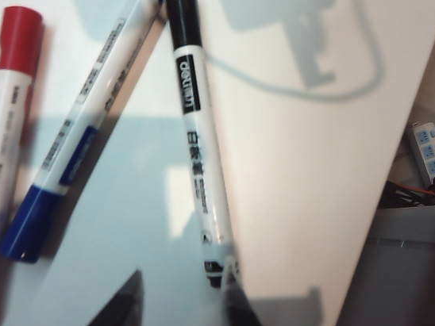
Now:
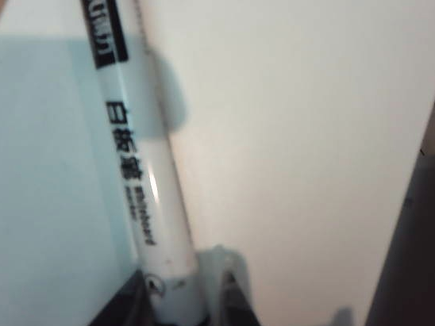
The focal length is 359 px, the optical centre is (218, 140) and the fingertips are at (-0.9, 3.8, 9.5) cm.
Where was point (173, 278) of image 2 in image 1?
[217, 233]
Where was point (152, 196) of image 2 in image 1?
[208, 185]
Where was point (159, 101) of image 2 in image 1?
[215, 133]
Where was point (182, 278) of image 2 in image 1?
[222, 235]
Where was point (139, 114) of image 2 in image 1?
[204, 139]
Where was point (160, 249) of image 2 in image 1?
[211, 215]
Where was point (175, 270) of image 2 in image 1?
[218, 228]
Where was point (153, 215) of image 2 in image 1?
[208, 196]
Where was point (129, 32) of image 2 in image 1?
[202, 95]
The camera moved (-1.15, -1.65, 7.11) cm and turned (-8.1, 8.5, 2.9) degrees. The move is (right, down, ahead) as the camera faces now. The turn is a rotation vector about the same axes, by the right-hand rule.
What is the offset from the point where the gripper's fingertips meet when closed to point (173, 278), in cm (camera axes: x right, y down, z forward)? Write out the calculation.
Same point in image 1: (217, 233)
Lens distortion: small
With the camera's turn undone = (217, 233) rotated by (8.1, -8.5, -2.9) degrees = (167, 182)
Parallax in y = 182 − 278 = -96 px
Pixels from centre = 182 − 140 = 42 px
Depth = (focal length × move down − pixels from centre × move ahead) ÷ parallax = (359 × (-1.65) − 42 × 7.11) ÷ (-96) = (-592.35 − 298.62) ÷ (-96) = -890.97 ÷ (-96) = 9.3 cm
Right of the camera = (x − centre x) × depth ÷ focal length = (173 − 218) × 9.3 ÷ 359 = -1.2 cm
Down from the camera = (y − centre y) × depth ÷ focal length = (278 − 140) × 9.3 ÷ 359 = 3.6 cm
From the fingertips = (right, down, depth) − fingertips = (-1.2, 3.6, 9.3) − (-0.9, 3.8, 9.5) = (-0.3, -0.2, -0.2) cm
Would closing now pinch that exact spot? yes
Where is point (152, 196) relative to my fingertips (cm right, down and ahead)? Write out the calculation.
Same point in image 1: (208, 185)
Lens distortion: small
With the camera's turn undone = (208, 185) rotated by (8.1, -8.5, -2.9) degrees = (155, 136)
Parallax in y = 136 − 196 = -60 px
Pixels from centre = 136 − 140 = -4 px
Depth = (focal length × move down − pixels from centre × move ahead) ÷ parallax = (359 × (-1.65) − (-4) × 7.11) ÷ (-60) = (-592.35 − (-28.44)) ÷ (-60) = -563.91 ÷ (-60) = 9.4 cm
Right of the camera = (x − centre x) × depth ÷ focal length = (152 − 218) × 9.4 ÷ 359 = -1.7 cm
Down from the camera = (y − centre y) × depth ÷ focal length = (196 − 140) × 9.4 ÷ 359 = 1.5 cm
From the fingertips = (right, down, depth) − fingertips = (-1.7, 1.5, 9.4) − (-0.9, 3.8, 9.5) = (-0.8, -2.3, -0.1) cm
Would closing now pinch that exact spot? no
